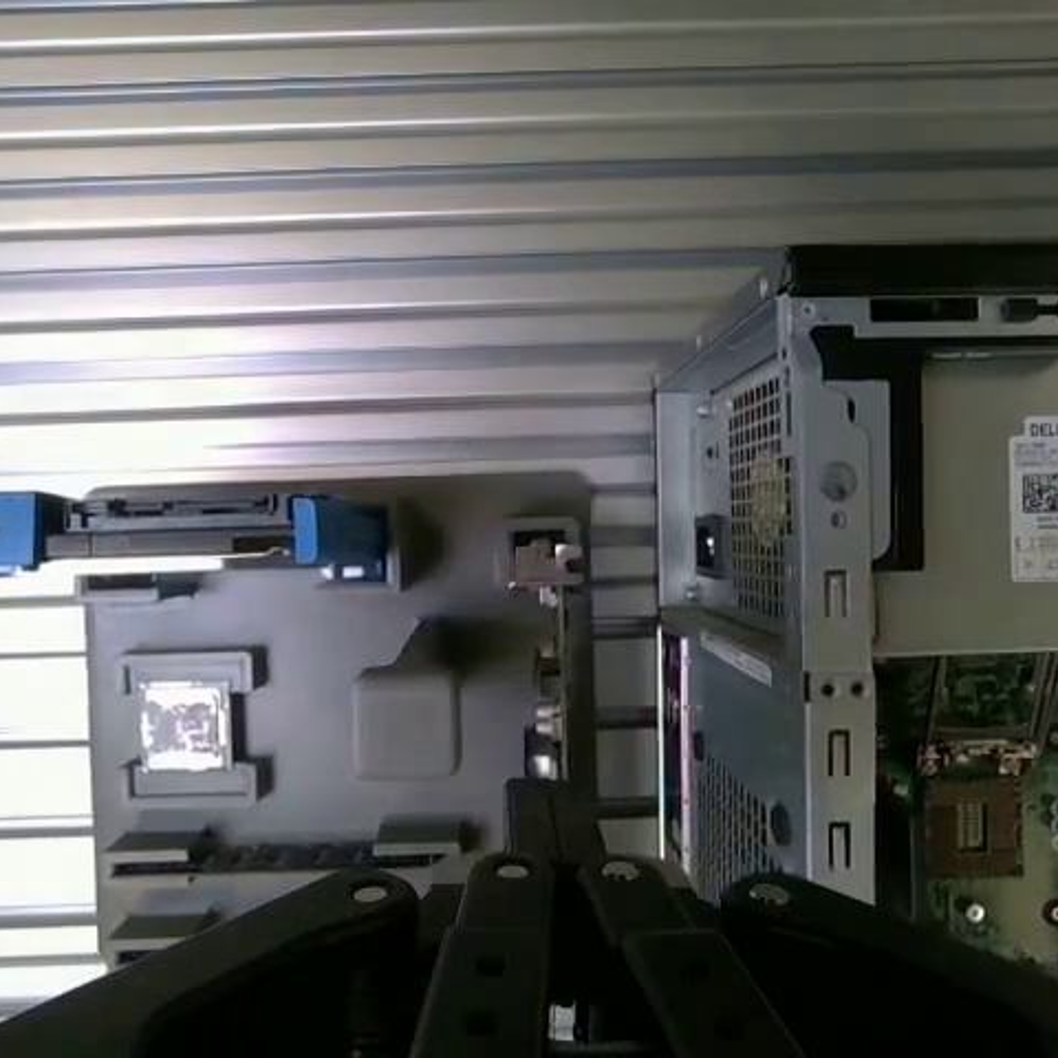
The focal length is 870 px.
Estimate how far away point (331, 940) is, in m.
0.10
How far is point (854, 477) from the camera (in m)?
0.21
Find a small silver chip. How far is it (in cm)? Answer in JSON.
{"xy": [184, 710], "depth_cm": 35.8}
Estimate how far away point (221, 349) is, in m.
0.38
